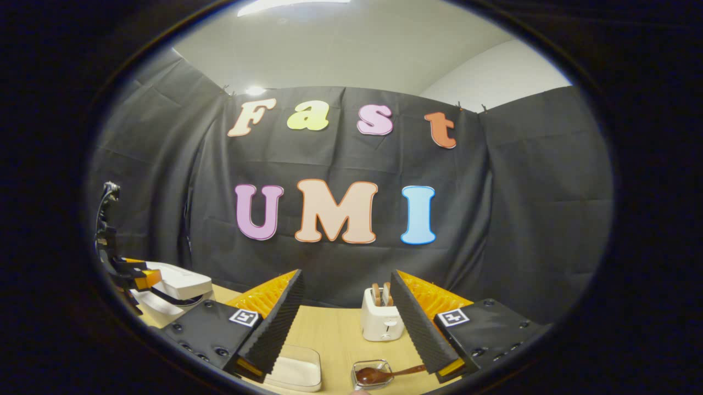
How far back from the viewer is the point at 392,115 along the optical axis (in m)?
0.932

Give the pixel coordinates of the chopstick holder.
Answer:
(381, 366)

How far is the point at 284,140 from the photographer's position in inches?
30.51

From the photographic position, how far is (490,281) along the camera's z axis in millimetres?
563

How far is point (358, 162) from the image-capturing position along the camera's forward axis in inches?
31.36

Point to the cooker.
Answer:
[165, 293]

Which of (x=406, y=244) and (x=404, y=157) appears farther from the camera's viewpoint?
(x=404, y=157)

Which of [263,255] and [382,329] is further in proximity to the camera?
[263,255]

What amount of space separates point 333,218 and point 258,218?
1.109 feet

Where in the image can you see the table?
(335, 334)

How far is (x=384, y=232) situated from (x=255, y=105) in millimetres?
1101

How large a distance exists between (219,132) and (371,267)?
117.1cm

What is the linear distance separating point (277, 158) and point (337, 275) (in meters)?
0.660

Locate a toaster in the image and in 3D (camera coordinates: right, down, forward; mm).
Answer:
(380, 318), at (74, 356, 369)

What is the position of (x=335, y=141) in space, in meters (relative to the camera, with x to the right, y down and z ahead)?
(-0.084, -0.331, 0.803)

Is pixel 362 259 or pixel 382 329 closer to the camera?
pixel 382 329

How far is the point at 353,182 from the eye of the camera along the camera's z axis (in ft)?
2.516

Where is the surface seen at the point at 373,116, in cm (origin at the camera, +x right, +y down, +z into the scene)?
(11.8, -55.9, 89.9)

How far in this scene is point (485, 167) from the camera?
78.4 cm

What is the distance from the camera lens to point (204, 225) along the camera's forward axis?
66.2 centimetres

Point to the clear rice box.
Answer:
(294, 370)

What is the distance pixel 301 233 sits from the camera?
705mm
